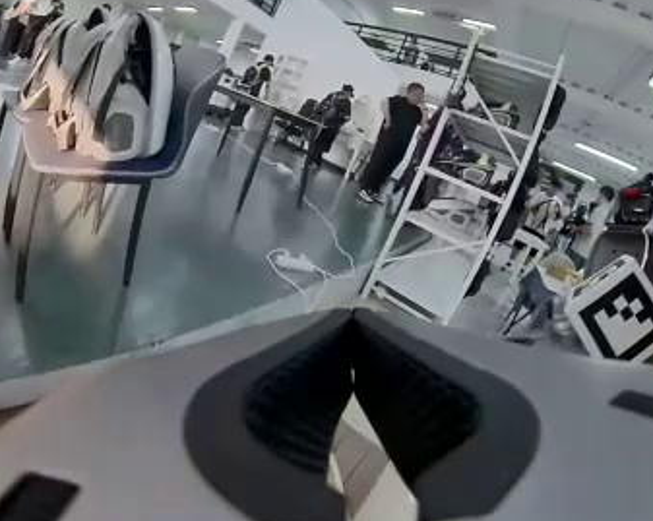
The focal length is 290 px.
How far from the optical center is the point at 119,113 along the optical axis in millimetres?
567

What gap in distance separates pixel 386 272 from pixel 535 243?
1.966 meters

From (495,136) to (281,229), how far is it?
61.00 inches

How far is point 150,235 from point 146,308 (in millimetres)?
460

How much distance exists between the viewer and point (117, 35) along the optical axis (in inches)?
19.22

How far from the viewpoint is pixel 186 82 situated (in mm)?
694

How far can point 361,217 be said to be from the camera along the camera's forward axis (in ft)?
9.541

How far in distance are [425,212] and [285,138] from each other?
3593 mm

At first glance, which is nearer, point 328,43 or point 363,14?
point 328,43

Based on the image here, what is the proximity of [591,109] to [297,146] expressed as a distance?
4836 millimetres

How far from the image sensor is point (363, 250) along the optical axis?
2112 millimetres

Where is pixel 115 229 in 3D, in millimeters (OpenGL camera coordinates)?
(-896, 81, -1114)

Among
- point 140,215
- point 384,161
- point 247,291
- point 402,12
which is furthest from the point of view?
point 402,12

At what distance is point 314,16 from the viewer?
4373 millimetres

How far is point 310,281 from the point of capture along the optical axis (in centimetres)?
144.8

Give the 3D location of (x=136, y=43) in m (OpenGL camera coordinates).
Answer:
(-0.513, 0.517, -0.540)

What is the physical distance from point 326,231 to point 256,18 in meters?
5.586

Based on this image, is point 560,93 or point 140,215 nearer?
point 140,215

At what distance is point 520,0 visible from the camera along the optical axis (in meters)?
1.505

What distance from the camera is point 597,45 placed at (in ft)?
5.285

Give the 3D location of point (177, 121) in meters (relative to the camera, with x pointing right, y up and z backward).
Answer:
(-0.441, 0.376, -0.725)

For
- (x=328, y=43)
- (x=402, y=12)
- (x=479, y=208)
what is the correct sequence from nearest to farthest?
(x=479, y=208), (x=328, y=43), (x=402, y=12)
